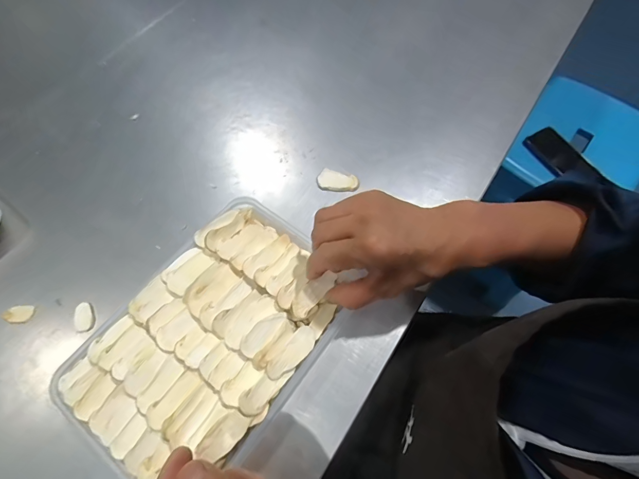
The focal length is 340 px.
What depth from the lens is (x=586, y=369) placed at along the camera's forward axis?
0.190 m

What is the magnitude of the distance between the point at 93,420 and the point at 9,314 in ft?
0.467

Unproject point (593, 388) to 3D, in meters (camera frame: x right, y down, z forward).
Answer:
(0.143, 0.078, 0.179)

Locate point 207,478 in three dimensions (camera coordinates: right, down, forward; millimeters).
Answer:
(-59, 127, 181)

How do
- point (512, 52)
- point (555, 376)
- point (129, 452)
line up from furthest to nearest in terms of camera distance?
point (512, 52), point (129, 452), point (555, 376)

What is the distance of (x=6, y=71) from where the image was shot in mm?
470

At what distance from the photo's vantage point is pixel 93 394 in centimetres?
26.7

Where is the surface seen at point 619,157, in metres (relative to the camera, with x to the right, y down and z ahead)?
(1.121, -0.308, 1.283)

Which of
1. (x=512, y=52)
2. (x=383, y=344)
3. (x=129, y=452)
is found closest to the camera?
(x=129, y=452)

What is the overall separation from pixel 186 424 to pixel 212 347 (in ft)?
0.185

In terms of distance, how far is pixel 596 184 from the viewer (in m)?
0.281

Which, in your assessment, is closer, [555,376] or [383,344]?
[555,376]

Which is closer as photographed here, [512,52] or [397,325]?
[397,325]

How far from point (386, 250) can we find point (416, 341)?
0.185 meters

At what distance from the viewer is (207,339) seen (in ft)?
0.928

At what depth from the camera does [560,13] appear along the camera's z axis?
91.1cm

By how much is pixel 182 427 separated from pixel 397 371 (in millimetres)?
213

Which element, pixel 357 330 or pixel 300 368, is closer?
pixel 300 368

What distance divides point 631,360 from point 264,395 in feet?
0.766

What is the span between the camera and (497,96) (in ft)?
4.077

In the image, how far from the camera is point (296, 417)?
286 mm

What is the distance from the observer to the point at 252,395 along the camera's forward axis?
26.5cm

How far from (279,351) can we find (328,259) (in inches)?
3.54
